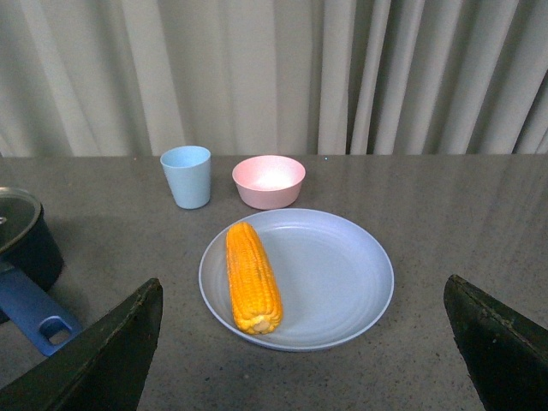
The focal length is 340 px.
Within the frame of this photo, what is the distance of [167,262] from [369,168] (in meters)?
0.42

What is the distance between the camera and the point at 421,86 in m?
0.65

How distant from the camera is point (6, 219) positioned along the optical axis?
43.0 centimetres

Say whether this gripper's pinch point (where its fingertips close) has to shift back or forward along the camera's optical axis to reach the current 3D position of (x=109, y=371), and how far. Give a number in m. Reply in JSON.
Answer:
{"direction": "back", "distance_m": 0.028}

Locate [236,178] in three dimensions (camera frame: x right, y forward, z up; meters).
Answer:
(-0.061, 0.558, 0.051)

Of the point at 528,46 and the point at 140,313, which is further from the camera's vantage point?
the point at 528,46

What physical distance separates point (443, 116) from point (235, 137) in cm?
43.6

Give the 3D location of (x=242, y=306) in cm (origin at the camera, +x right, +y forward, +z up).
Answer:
(-3.1, 33.4, -9.6)

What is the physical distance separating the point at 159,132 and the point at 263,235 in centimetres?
35.9

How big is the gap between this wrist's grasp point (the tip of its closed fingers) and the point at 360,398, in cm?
25.3

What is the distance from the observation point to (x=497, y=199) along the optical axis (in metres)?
0.57

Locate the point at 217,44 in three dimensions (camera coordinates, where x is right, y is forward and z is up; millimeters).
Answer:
(-102, 613, 299)

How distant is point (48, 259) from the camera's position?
407mm

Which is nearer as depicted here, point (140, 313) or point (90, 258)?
point (140, 313)

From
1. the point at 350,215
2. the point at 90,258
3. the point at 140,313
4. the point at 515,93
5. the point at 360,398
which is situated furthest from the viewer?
the point at 515,93

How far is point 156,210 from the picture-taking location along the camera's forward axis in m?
0.55

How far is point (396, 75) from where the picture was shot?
2.008ft

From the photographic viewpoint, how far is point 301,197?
0.58m

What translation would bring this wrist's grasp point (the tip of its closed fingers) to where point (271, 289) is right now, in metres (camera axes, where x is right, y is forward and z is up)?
(-0.010, 0.249, -0.060)

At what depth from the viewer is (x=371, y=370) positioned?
31.9 centimetres

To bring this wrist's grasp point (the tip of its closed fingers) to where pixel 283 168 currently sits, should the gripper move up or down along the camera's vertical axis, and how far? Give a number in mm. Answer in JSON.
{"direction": "up", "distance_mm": 95}

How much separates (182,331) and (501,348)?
1.079 feet

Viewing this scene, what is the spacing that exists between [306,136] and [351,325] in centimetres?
46.6

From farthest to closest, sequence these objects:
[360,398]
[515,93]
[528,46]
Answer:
[515,93] > [528,46] > [360,398]

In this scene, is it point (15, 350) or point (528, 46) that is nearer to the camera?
point (15, 350)

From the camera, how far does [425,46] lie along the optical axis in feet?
1.98

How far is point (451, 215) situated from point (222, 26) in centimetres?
49.6
